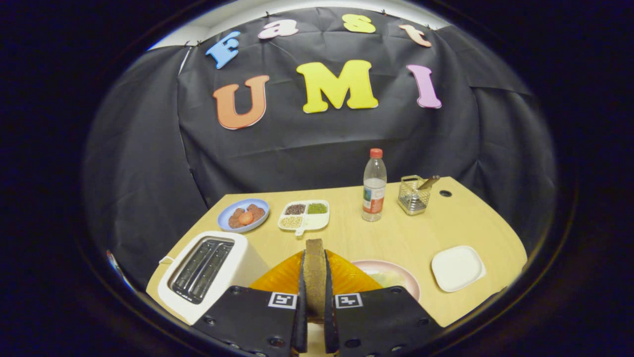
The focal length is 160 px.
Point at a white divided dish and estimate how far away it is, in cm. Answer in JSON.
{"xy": [313, 221], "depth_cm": 47.0}
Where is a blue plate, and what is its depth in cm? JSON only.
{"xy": [243, 204], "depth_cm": 58.8}
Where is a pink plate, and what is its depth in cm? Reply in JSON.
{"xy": [373, 267], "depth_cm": 27.9}
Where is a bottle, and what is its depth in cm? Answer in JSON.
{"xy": [375, 175], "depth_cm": 40.0}
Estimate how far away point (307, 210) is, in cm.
53.1
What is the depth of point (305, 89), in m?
0.63
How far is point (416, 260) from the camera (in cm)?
28.2
